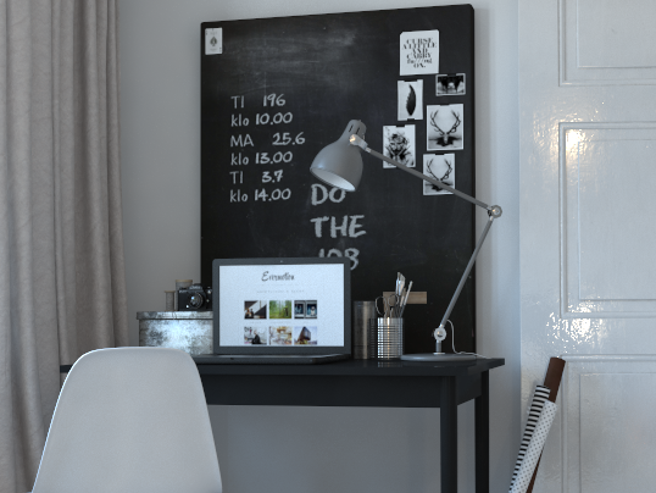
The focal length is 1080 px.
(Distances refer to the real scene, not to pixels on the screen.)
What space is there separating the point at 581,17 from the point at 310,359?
1367mm

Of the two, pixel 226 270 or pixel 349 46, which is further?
pixel 349 46

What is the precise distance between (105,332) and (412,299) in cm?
100

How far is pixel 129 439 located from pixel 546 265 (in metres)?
1.44

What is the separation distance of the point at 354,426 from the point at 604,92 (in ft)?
4.47

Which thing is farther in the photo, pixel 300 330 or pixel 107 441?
pixel 300 330

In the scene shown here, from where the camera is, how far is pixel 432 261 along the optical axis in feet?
11.5

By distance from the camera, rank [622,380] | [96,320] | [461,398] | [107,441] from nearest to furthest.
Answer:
1. [107,441]
2. [461,398]
3. [622,380]
4. [96,320]

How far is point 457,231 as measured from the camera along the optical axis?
11.5 ft

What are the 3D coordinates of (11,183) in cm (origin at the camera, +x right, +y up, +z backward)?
(-91, 18, -324)

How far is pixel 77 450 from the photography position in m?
2.46

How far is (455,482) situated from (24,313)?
134cm

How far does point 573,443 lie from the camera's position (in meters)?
3.26

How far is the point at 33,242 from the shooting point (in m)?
3.35

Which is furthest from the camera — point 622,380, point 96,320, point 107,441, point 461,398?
point 96,320

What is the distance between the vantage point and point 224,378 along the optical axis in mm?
2998

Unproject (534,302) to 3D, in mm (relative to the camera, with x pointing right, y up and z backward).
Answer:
(638, -171, -3297)

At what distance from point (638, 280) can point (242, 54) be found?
5.06 ft

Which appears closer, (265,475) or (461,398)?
(461,398)

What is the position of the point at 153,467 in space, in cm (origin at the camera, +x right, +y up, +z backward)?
(-40, -51, -249)

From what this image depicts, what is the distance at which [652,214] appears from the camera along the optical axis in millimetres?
3259

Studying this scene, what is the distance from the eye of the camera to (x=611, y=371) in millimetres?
3255

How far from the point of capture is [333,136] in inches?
144
